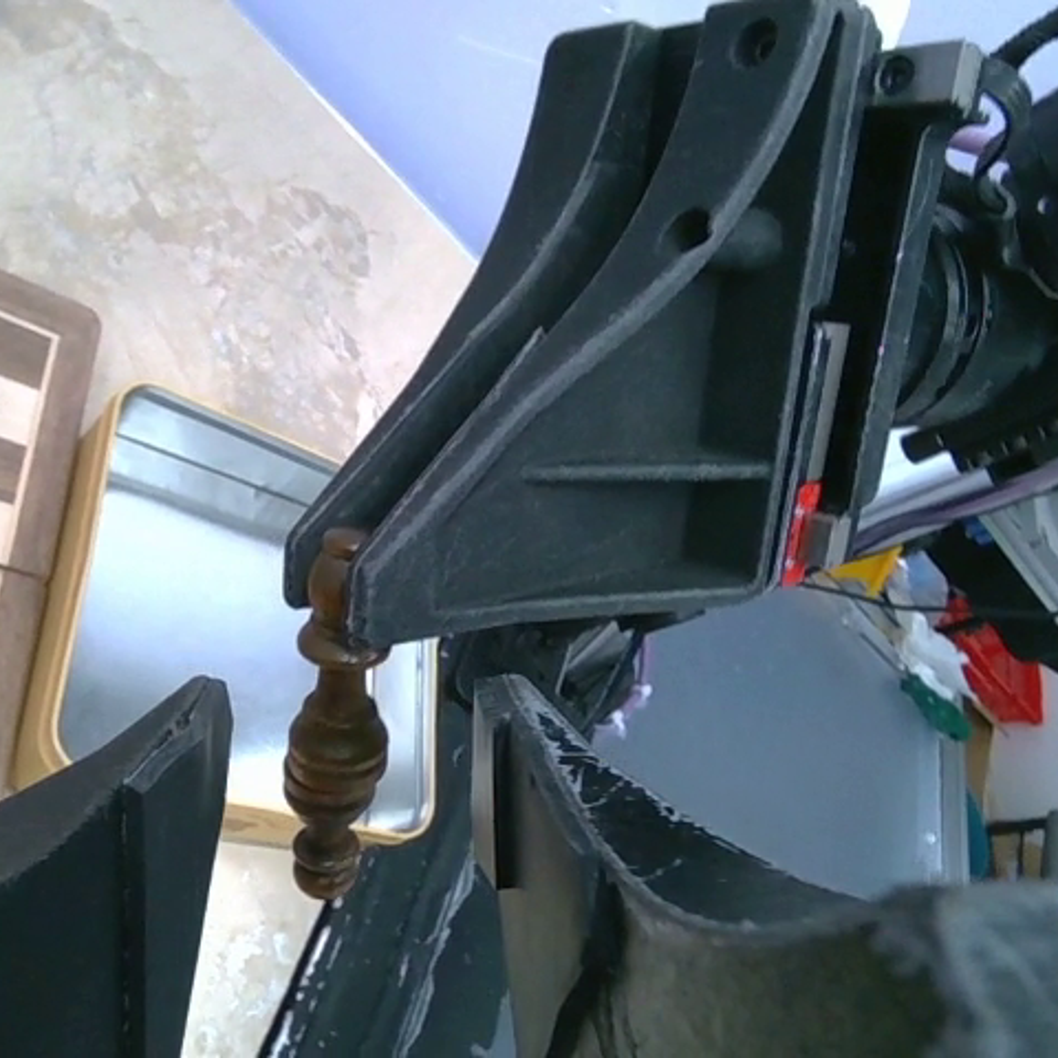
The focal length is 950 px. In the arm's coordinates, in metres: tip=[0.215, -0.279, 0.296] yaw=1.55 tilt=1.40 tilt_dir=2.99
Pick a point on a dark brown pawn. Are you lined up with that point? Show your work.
Dark brown pawn: at (331, 765)
Spot straight below the gripper: (349, 705)
Error right in the image ~ 0.000 m
Error up in the image ~ -0.009 m
Image right, in the arm's axes = (cos(yaw), sin(yaw)) = (cos(1.55), sin(1.55)) = (0.021, 1.000)
Image up, in the arm's axes = (-sin(yaw), cos(yaw)) = (-1.000, 0.021)
Move = error right * image right + error up * image up = 0.000 * (0.021, 1.000) + (-0.009) * (-1.000, 0.021) = (0.009, 0.000) m
New position = tip + move = (0.215, -0.279) + (0.009, 0.000) = (0.224, -0.279) m
Length of the move = sqrt(0.009**2 + 0.000**2) = 0.009 m
Lined up (within 0.02 m)? 0.009 < 0.02, so yes
